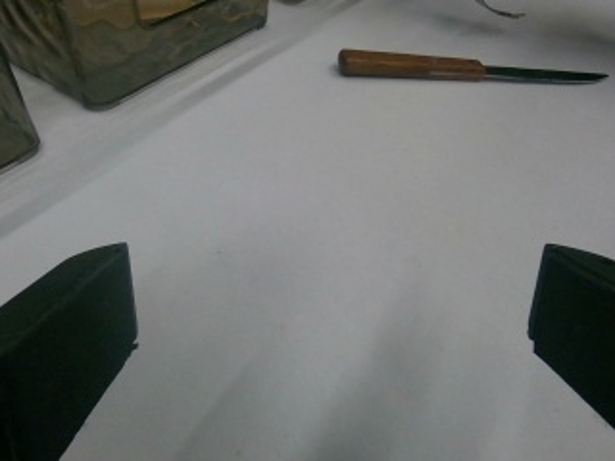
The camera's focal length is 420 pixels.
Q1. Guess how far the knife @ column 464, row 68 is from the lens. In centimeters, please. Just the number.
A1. 27.1

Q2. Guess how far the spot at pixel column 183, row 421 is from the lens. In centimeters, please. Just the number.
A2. 12.2

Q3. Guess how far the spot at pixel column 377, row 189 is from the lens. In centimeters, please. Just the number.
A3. 20.0

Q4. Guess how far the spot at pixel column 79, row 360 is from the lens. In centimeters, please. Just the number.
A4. 6.5

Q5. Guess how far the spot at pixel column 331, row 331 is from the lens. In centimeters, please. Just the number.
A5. 14.8

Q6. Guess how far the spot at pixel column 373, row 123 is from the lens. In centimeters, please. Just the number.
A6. 23.4

